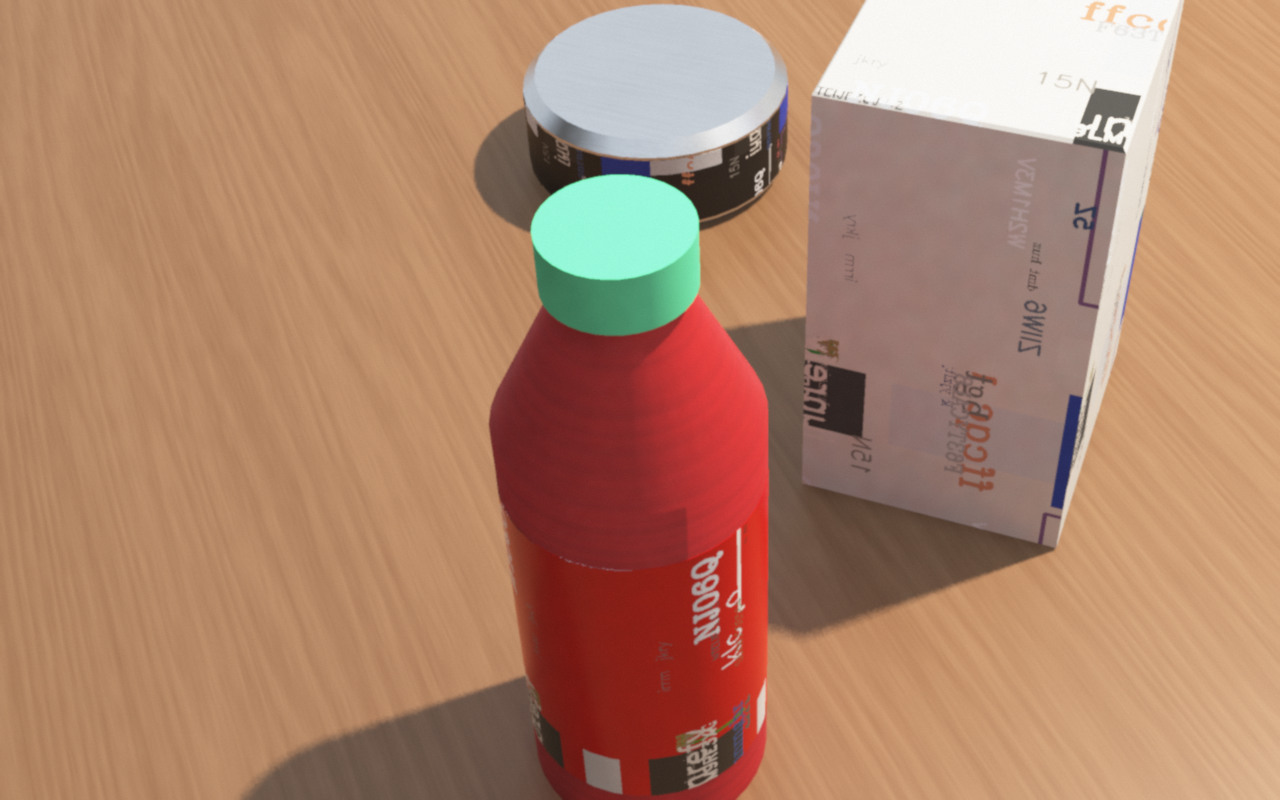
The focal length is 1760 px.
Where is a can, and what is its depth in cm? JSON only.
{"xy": [660, 105], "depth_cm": 54.9}
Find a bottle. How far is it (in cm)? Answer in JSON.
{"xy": [635, 506], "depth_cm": 32.7}
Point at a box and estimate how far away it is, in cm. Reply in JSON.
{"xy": [975, 248], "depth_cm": 40.2}
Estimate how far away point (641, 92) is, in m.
0.55
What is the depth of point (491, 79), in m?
0.63
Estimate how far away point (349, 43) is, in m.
0.65
